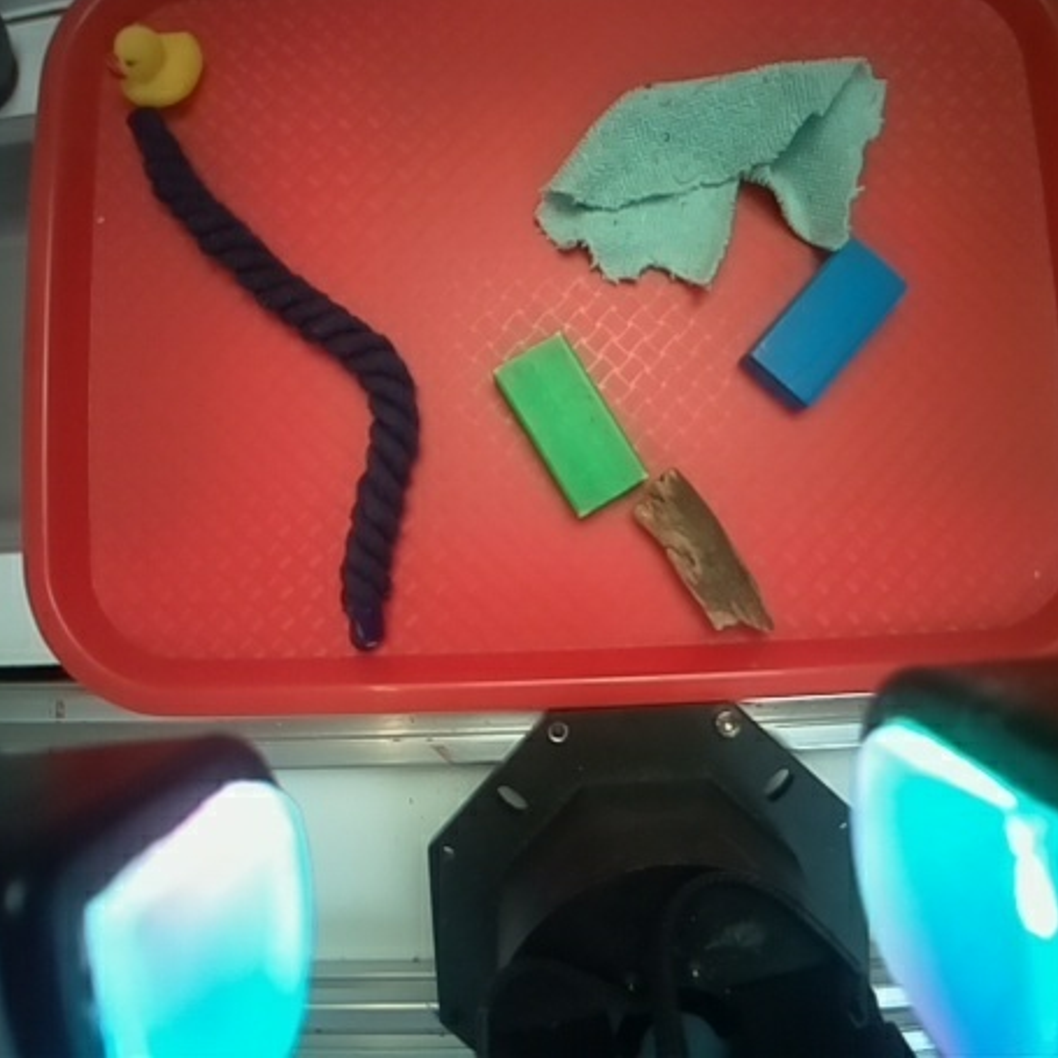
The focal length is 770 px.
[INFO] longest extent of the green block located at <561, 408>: 6 centimetres
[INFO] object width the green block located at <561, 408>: 3 centimetres
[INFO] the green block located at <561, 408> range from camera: 29 centimetres
